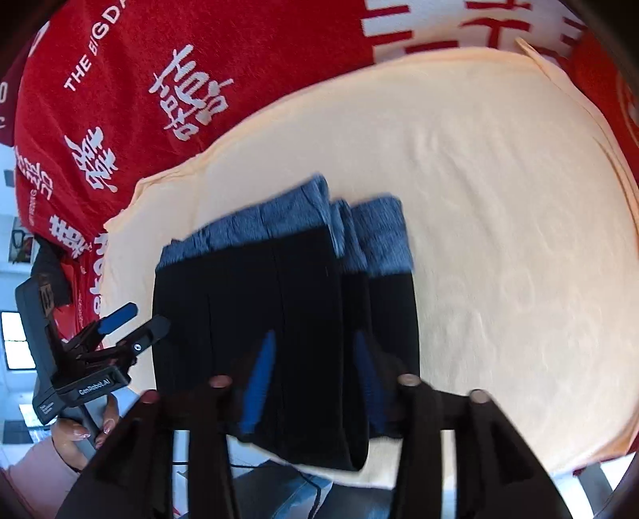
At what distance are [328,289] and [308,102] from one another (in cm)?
26.5

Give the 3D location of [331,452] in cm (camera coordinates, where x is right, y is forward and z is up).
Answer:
(1.2, 13.5, -12.3)

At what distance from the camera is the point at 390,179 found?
0.214m

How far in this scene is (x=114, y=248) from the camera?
55.9 centimetres

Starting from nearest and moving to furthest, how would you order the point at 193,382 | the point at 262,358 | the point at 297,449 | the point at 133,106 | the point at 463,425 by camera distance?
1. the point at 463,425
2. the point at 262,358
3. the point at 297,449
4. the point at 193,382
5. the point at 133,106

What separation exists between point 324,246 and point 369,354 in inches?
3.77

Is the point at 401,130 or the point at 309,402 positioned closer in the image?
the point at 309,402

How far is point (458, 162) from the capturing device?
0.183 m

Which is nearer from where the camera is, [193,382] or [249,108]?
[193,382]

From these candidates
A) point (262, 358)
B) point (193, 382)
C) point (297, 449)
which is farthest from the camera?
point (193, 382)

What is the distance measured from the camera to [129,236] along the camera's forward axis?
504 millimetres

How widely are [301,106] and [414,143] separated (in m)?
0.170

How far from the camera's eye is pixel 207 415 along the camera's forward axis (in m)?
0.060

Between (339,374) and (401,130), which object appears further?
(401,130)

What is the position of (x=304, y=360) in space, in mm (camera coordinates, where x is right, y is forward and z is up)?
(-6, 159, -60)

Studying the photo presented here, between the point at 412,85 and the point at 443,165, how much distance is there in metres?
0.122

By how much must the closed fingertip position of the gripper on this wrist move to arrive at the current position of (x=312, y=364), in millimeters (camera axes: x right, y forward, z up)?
(-2, 27, -25)

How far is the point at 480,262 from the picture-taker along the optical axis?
6.62 inches

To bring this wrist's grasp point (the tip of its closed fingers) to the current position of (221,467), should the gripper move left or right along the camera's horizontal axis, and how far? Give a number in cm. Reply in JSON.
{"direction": "left", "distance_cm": 2.4}

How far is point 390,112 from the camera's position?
222mm

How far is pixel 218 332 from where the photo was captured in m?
0.198

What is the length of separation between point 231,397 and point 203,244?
0.180 m

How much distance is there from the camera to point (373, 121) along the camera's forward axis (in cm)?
23.2

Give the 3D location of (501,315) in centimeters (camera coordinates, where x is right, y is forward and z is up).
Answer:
(15.4, 15.6, -3.5)

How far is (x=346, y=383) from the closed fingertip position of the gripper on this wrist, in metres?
0.046

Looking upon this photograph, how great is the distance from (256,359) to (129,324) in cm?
54.9

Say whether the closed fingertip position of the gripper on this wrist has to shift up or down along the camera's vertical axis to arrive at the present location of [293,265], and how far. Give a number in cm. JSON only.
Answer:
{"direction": "up", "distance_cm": 4.1}
